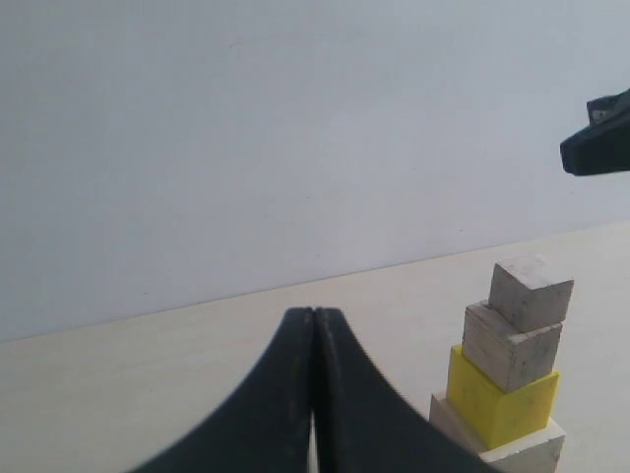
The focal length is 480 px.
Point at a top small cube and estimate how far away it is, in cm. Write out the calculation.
Location: (530, 295)
Edges: (522, 331), (537, 256)
Size in pixels = √((537 − 522)² + (331 − 256)²) = 76 px
Actual size ≈ 6.0 cm
Depth = focal length × actual size ÷ size in pixels = 480 × 6.0 ÷ 76 = 37.9 cm
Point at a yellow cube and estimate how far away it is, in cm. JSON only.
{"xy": [502, 418], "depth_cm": 39.0}
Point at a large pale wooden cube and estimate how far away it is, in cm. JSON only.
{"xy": [535, 452], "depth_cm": 41.1}
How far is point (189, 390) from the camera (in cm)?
56.7
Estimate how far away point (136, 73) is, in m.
0.560
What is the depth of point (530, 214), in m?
0.826
